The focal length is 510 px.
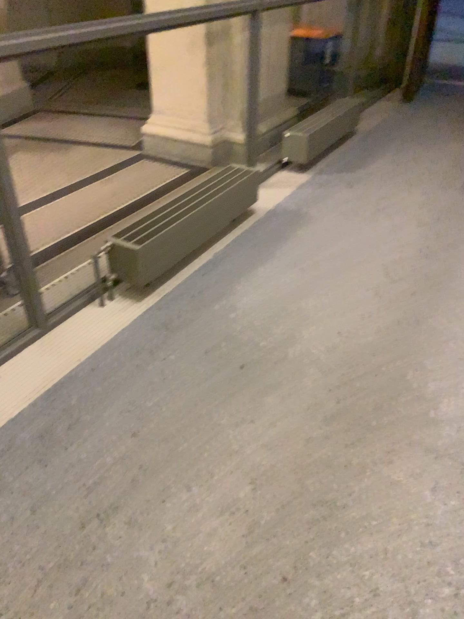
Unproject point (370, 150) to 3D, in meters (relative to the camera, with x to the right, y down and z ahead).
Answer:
(1.15, -1.27, 4.25)

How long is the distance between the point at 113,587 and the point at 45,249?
1968 mm

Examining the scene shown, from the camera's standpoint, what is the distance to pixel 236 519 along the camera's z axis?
1521 millimetres

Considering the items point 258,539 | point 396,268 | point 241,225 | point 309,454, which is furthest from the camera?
point 241,225

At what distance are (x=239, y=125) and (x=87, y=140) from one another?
1373 mm

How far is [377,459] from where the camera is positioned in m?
1.70

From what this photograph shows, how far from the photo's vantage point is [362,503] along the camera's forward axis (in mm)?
1566

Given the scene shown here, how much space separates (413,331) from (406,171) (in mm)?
1993

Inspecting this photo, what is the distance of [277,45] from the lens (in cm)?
390

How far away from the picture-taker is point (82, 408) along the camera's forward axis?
188cm

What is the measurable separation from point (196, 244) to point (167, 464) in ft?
4.29

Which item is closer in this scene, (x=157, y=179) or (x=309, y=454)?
(x=309, y=454)

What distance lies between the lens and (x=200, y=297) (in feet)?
8.06

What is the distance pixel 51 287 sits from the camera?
2.51m

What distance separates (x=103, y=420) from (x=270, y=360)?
2.29 ft

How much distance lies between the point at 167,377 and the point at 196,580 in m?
0.80

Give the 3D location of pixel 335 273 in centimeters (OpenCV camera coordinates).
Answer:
(54, -15, 265)

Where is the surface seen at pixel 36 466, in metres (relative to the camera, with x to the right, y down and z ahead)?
(-0.63, 0.53, 1.67)

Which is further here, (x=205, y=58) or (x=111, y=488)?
(x=205, y=58)

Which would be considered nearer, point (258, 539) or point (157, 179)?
point (258, 539)

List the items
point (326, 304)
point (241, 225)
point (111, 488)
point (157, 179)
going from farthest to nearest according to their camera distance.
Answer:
1. point (157, 179)
2. point (241, 225)
3. point (326, 304)
4. point (111, 488)

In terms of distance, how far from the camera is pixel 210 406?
1.89 m

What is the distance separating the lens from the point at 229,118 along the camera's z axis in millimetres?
4102
